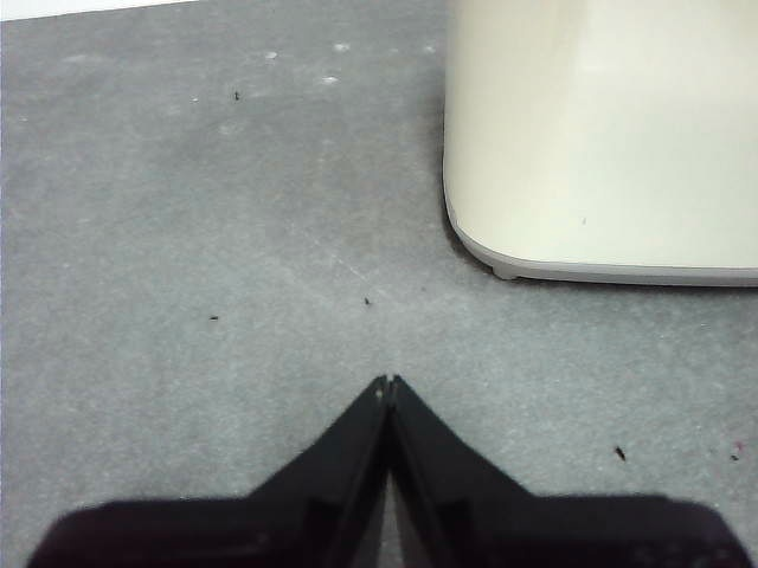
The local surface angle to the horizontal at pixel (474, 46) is 88 degrees.
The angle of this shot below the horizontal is 44 degrees.
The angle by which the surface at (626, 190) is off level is 89 degrees.
